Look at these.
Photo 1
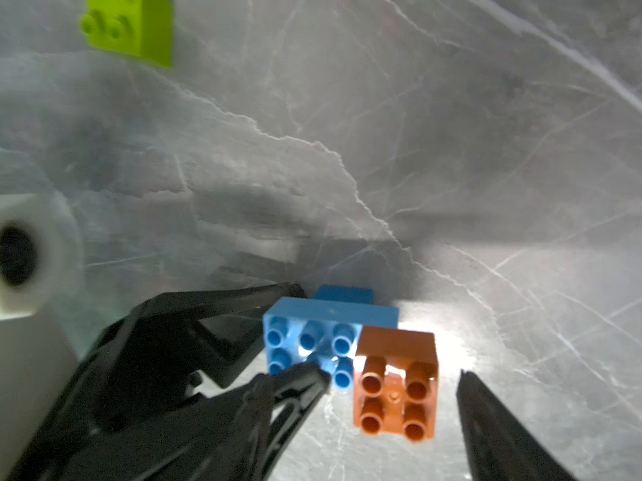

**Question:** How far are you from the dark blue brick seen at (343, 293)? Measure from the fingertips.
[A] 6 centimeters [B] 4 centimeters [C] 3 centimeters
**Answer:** [A] 6 centimeters

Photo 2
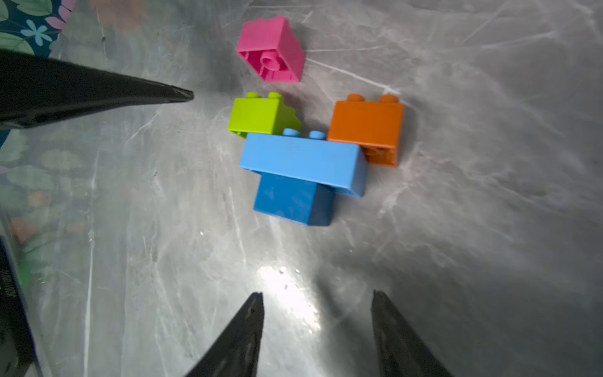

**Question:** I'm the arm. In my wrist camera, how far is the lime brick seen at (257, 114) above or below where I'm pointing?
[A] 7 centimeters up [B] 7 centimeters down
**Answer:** [A] 7 centimeters up

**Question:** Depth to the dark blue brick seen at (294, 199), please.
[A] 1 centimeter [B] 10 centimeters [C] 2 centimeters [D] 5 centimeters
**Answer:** [B] 10 centimeters

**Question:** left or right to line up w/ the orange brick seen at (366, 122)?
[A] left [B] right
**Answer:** [B] right

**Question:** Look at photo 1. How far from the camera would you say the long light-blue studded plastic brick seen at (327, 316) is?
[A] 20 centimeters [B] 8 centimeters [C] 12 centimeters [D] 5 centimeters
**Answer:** [C] 12 centimeters

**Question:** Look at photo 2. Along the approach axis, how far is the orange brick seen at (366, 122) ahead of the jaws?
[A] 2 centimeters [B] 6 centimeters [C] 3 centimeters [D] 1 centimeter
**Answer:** [C] 3 centimeters

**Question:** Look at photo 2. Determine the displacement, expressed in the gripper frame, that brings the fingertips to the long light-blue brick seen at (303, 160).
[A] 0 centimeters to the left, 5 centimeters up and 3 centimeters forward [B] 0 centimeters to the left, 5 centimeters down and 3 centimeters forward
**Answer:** [A] 0 centimeters to the left, 5 centimeters up and 3 centimeters forward

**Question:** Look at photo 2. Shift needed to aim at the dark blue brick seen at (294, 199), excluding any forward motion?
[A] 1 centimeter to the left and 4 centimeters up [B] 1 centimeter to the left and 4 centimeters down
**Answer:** [A] 1 centimeter to the left and 4 centimeters up

